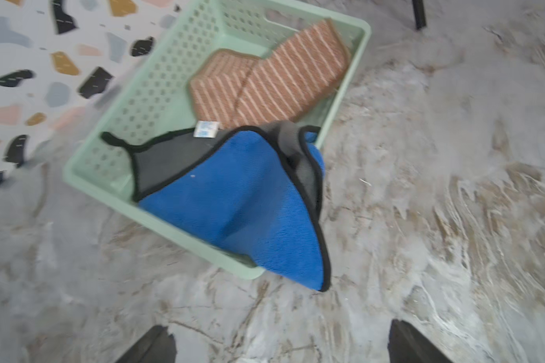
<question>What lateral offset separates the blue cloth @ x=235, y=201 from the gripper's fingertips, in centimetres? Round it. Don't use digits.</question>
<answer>left: six centimetres</answer>
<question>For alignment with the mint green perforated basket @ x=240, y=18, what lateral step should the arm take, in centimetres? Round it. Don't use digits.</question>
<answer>left: seven centimetres</answer>
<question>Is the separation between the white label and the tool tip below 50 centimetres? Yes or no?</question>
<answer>yes</answer>
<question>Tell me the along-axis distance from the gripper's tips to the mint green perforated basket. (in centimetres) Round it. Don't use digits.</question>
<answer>forty-two centimetres</answer>
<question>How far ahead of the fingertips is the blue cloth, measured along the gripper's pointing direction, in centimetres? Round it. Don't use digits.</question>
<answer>twenty-four centimetres</answer>
